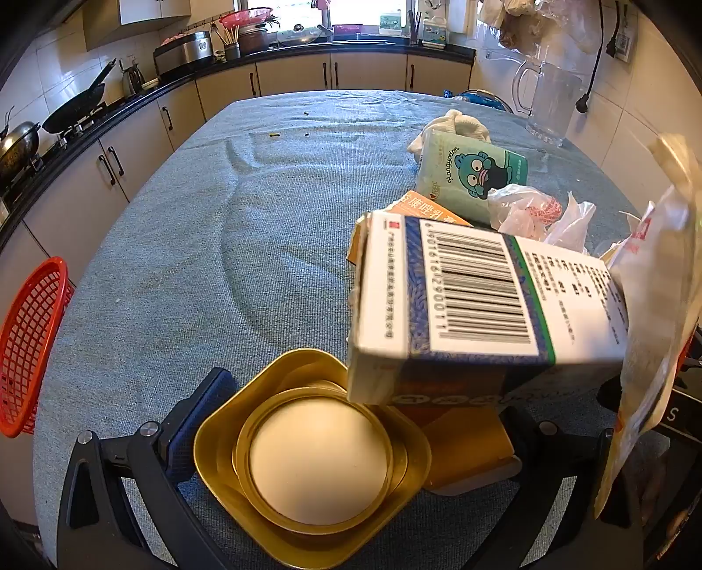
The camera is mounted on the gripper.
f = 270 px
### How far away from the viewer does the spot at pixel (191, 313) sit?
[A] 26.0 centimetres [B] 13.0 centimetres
B

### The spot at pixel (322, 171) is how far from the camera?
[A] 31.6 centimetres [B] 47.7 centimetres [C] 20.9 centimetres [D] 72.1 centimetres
C

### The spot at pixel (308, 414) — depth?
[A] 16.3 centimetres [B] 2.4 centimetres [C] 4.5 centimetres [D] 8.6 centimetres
D

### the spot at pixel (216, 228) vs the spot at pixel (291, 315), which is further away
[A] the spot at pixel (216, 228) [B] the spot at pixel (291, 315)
A

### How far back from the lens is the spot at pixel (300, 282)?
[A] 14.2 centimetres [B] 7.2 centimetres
A

